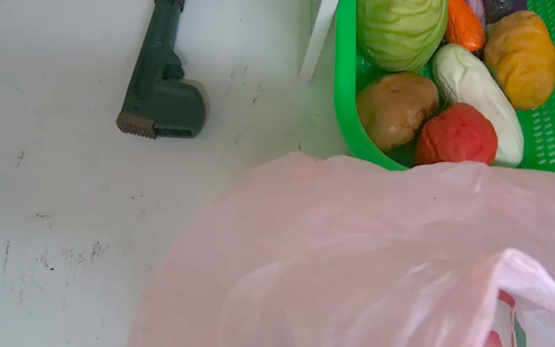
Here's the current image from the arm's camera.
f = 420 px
### Camera-to-spot at x=516, y=41 range?
35.8 centimeters

### From this vantage point, how far off is the spot at x=206, y=192?
35.6 centimeters

### How far does the camera sit from the spot at x=323, y=139?
38.5 centimeters

### Need to know if the spot at x=193, y=52 is further from the camera than the spot at x=170, y=236. Yes or no?
Yes

### Check: the spot at x=5, y=77 nearer than 30 centimeters to camera? Yes or no?
No

